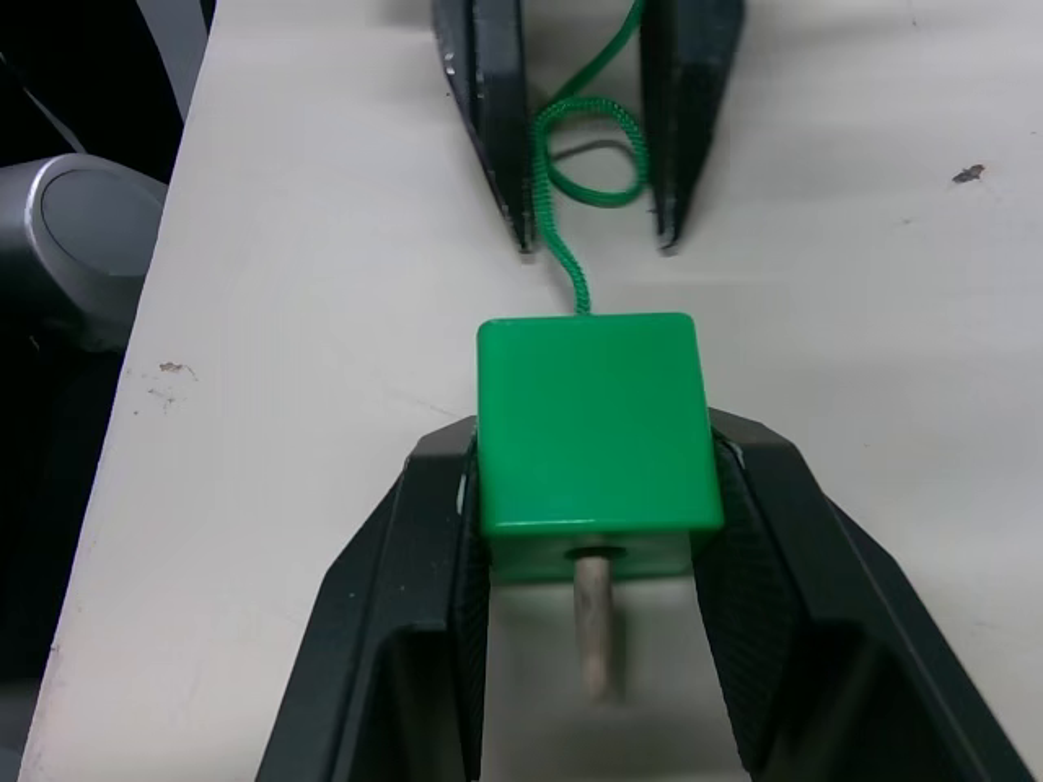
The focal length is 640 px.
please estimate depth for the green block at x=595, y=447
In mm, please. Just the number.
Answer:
76
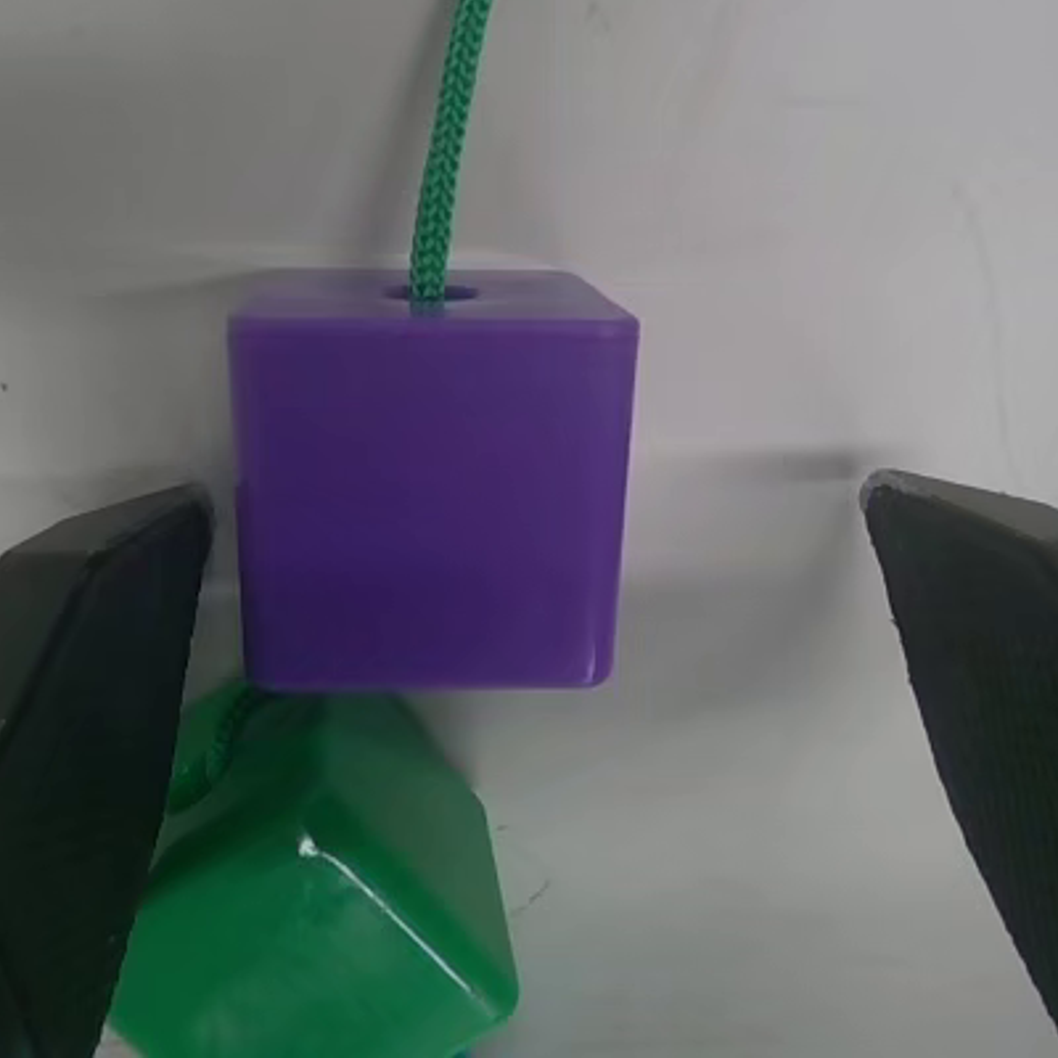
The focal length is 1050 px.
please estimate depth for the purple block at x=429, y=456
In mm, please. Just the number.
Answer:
80
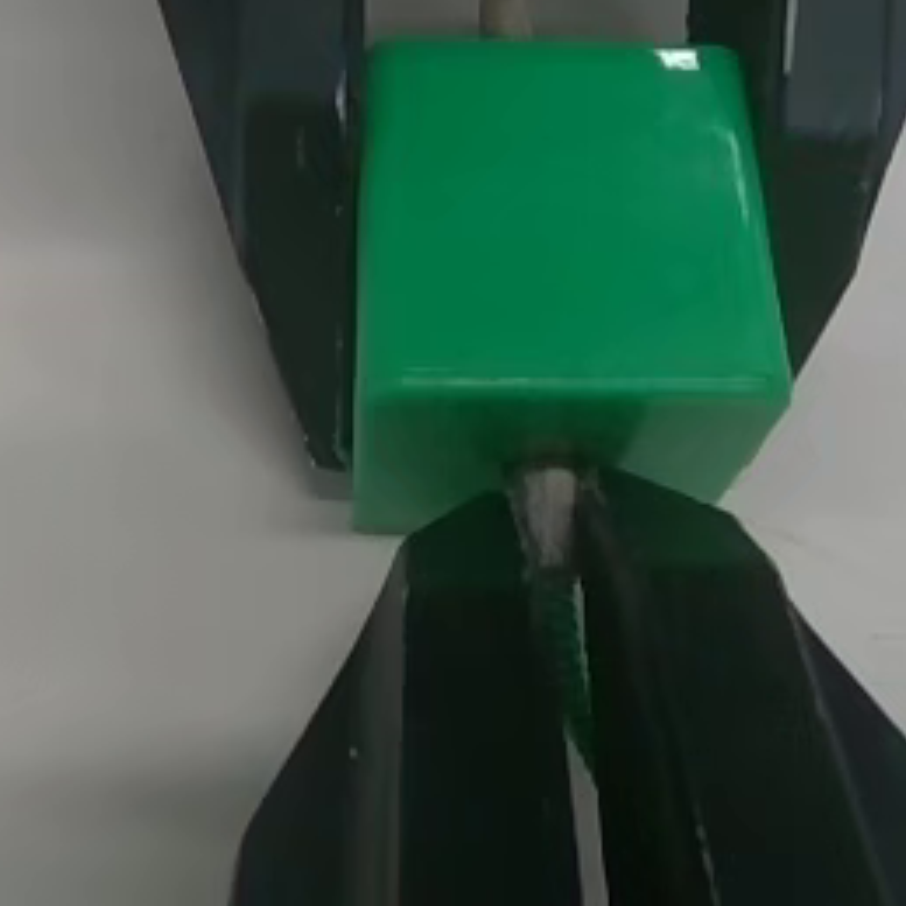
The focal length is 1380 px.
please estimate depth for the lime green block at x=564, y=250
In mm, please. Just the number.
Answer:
94
